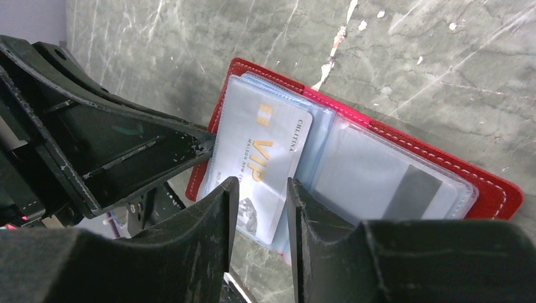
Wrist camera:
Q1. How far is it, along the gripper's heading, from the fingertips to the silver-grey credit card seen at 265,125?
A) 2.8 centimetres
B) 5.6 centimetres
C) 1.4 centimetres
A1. A) 2.8 centimetres

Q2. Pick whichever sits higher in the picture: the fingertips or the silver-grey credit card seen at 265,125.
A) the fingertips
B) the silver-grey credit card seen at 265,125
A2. B) the silver-grey credit card seen at 265,125

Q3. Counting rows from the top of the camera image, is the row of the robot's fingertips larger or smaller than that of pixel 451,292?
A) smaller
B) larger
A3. A) smaller

